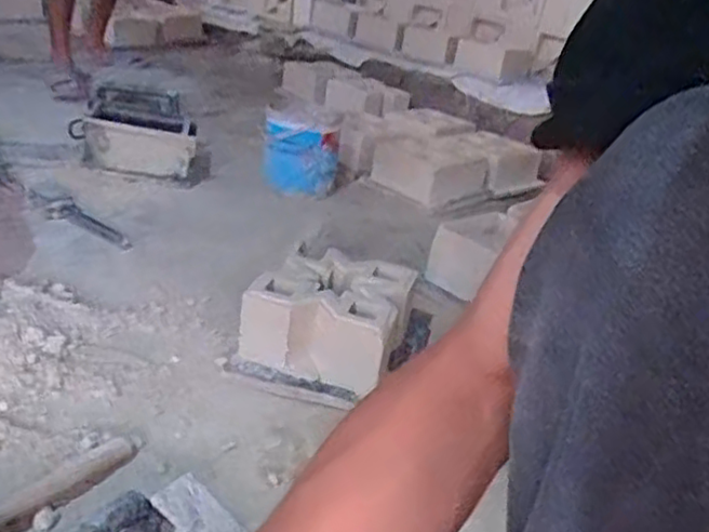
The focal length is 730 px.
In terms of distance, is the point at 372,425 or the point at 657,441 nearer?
the point at 657,441

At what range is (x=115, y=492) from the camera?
2.529ft

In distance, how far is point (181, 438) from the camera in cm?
86.8

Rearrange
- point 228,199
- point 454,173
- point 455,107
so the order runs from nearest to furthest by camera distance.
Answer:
point 228,199, point 454,173, point 455,107

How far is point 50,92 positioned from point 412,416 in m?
2.02

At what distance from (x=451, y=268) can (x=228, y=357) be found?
497 mm

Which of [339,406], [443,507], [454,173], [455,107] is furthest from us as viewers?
[455,107]

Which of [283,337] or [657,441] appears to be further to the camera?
[283,337]

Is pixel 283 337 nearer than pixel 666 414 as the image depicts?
No

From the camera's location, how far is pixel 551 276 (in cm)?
26.3

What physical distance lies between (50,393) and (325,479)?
657 mm

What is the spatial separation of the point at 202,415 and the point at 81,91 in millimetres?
1543

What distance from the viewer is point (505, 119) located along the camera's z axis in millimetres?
2704

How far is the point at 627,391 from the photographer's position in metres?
0.24

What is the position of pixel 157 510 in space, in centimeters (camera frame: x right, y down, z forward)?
(-19.2, 23.8, 70.6)

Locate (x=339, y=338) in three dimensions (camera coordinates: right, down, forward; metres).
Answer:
(-0.019, 0.097, 0.963)

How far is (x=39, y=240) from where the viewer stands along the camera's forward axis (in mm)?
1263

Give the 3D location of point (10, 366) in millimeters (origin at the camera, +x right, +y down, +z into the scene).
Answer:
(-426, 124, 899)

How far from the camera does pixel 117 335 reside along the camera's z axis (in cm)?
101.9

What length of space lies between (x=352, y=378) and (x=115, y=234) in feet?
1.87

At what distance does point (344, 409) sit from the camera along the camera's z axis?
97.3 centimetres

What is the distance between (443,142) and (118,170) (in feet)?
3.05

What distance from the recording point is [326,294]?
1.02m
